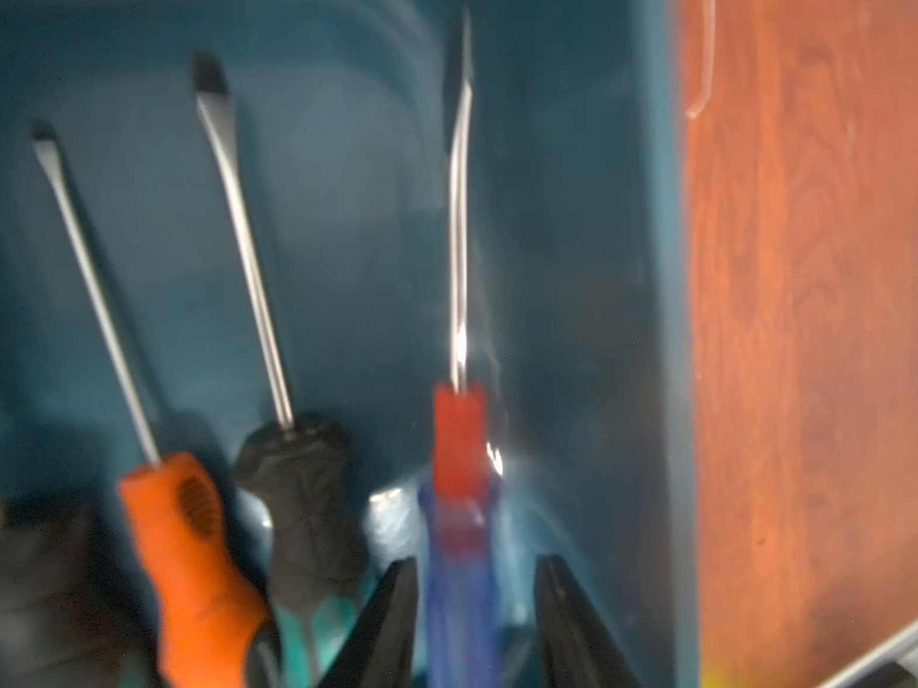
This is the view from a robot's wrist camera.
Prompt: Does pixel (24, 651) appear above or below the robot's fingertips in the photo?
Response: Below.

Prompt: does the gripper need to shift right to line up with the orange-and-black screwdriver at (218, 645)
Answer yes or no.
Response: No.

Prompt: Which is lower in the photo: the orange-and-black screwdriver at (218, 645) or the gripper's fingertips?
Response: The orange-and-black screwdriver at (218, 645).

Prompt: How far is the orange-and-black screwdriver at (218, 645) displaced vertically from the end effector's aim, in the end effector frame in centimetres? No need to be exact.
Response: Down: 2 centimetres.

